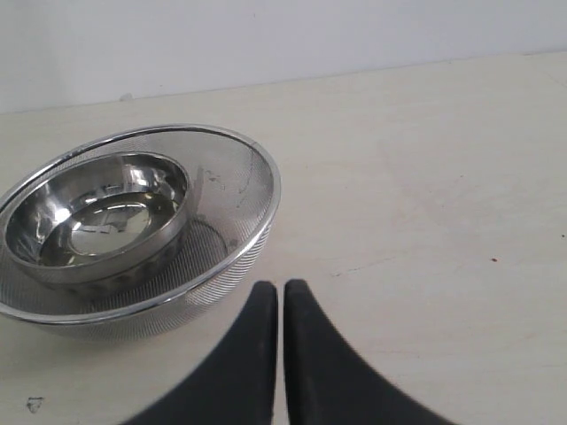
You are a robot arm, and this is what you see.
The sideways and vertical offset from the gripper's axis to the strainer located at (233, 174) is 0.041 meters to the left and 0.052 meters down.
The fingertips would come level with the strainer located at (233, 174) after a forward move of 0.281 meters.
